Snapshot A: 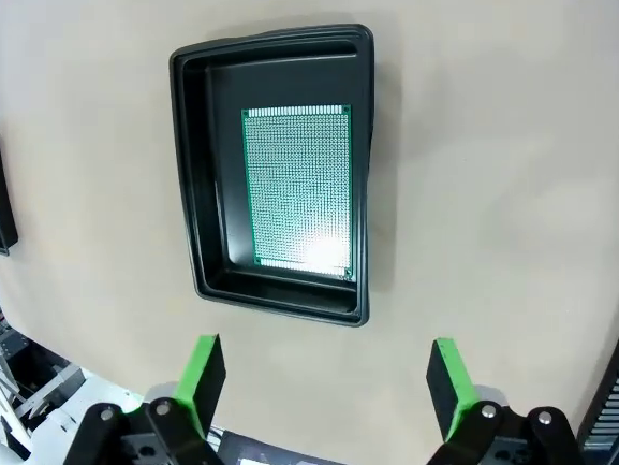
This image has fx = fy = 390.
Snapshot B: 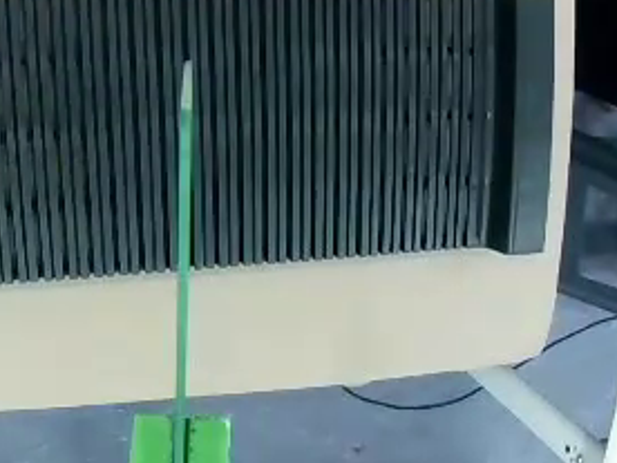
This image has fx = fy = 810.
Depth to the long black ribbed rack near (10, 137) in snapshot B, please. That's 17.4 inches.
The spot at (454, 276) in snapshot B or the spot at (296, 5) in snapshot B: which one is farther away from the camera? The spot at (454, 276) in snapshot B, it's more distant.
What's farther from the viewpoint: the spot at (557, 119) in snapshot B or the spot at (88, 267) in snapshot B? The spot at (557, 119) in snapshot B is deeper.
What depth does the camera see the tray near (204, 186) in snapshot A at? Looks like 10.9 inches.
